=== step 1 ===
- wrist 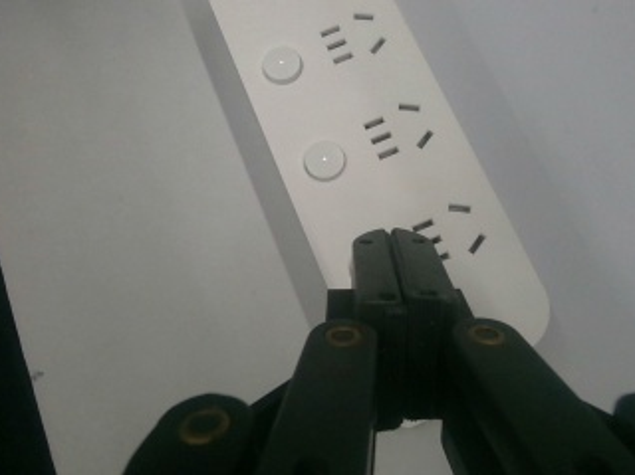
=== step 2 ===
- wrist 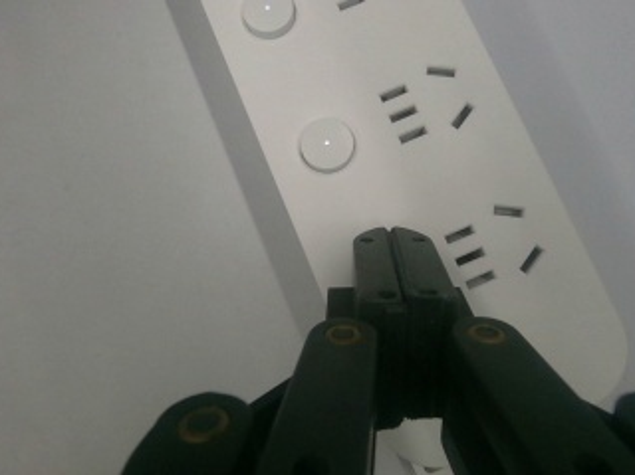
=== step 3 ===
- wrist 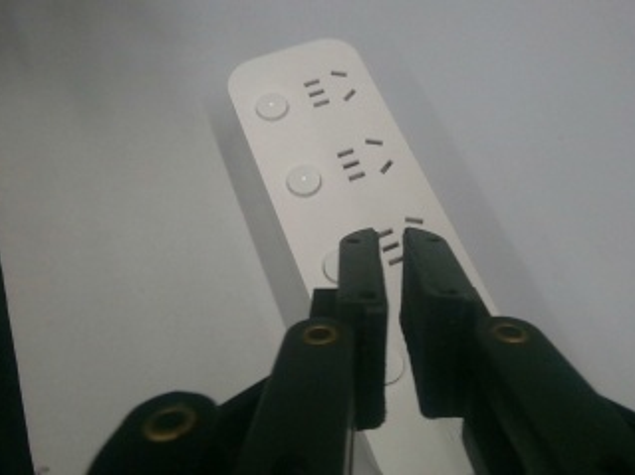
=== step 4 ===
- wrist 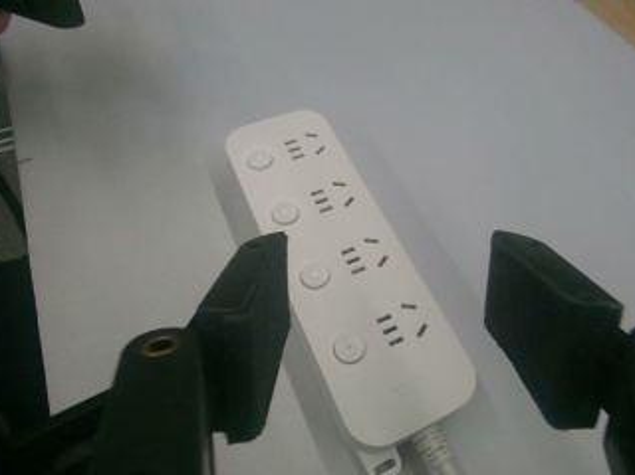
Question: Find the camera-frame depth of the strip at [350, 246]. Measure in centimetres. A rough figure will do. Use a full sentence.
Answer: The range from the camera to the strip at [350, 246] is 23 centimetres.

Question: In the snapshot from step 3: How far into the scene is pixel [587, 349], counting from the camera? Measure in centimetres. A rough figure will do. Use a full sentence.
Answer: From the lens, pixel [587, 349] is about 19 centimetres away.

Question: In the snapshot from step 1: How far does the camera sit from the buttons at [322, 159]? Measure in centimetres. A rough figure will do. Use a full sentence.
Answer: The camera sees the buttons at [322, 159] at a depth of 16 centimetres.

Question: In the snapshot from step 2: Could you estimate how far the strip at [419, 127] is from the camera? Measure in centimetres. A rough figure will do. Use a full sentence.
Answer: The distance between the lens and the strip at [419, 127] is 11 centimetres.

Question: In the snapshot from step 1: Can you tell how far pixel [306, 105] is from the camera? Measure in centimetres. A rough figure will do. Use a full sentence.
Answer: In camera coordinates, pixel [306, 105] has a depth of 16 centimetres.

